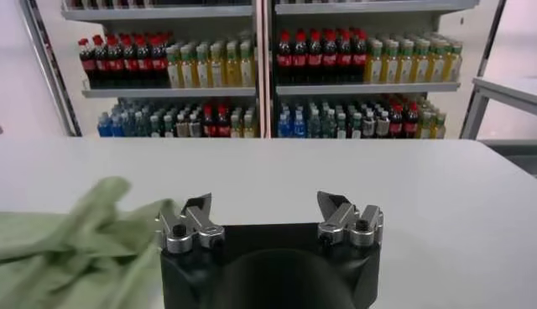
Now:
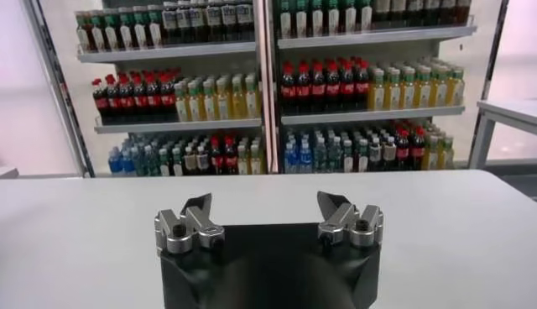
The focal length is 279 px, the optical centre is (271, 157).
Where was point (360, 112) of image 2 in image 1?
[356, 84]
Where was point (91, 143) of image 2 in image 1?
[79, 107]
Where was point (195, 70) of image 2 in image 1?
[188, 34]
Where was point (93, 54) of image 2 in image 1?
[78, 11]
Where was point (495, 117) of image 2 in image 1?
[491, 94]
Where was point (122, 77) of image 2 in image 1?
[110, 39]
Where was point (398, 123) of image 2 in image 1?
[393, 97]
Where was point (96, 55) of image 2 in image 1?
[81, 13]
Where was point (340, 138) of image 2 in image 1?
[334, 111]
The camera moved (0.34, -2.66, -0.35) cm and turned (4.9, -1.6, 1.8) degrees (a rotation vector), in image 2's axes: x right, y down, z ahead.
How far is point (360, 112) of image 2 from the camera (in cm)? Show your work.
Same point in image 1: (356, 84)
Lens distortion: small
With the camera's turn undone = (356, 84) rotated by (-4.9, 1.6, -1.8) degrees = (361, 106)
Parallax in y = 106 - 112 = -6 px, too small to triangulate
Depth ~ 134.4 cm
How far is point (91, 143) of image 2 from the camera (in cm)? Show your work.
Same point in image 1: (79, 107)
Lens distortion: small
With the camera's turn undone = (79, 107) rotated by (-4.9, 1.6, -1.8) degrees = (91, 138)
Parallax in y = 138 - 143 = -5 px, too small to triangulate
Depth ~ 223.6 cm
